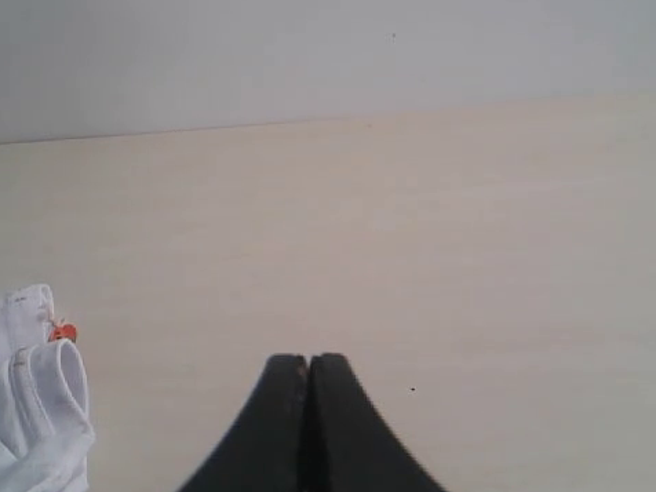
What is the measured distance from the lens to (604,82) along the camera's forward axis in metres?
0.65

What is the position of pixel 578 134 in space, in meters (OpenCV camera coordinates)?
(0.217, -0.098, 0.599)

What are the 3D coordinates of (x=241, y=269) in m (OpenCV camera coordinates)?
(-0.060, 0.016, 0.469)

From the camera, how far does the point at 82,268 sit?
0.48m

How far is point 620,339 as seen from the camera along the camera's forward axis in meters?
0.40

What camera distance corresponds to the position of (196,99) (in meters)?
0.63

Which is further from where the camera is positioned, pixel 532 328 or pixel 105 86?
pixel 105 86

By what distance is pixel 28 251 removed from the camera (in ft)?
1.64

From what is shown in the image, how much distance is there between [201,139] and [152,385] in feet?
1.01

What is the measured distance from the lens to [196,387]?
383 mm

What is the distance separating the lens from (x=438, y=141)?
0.60 m

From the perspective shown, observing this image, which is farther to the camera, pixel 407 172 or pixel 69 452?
pixel 407 172

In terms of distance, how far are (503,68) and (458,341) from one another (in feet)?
1.08

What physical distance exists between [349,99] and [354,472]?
58.5 cm

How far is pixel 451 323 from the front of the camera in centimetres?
41.5

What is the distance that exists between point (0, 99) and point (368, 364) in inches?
17.49

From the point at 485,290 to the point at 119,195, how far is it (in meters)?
0.31

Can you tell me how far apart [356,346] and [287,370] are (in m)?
0.30

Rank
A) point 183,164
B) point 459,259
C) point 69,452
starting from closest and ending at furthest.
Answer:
point 69,452 → point 459,259 → point 183,164

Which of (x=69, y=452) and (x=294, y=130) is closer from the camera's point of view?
(x=69, y=452)

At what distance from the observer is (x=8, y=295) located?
0.46 m

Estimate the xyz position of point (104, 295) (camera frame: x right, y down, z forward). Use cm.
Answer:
(-15.0, 3.3, 45.4)

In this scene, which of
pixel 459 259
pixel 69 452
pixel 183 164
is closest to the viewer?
pixel 69 452
